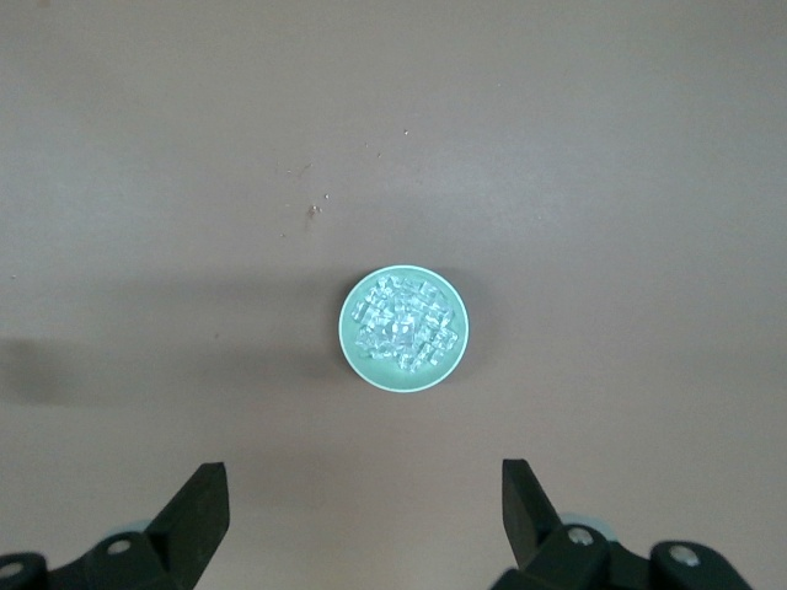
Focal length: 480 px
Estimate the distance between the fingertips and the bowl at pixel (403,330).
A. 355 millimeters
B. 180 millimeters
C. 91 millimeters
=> A
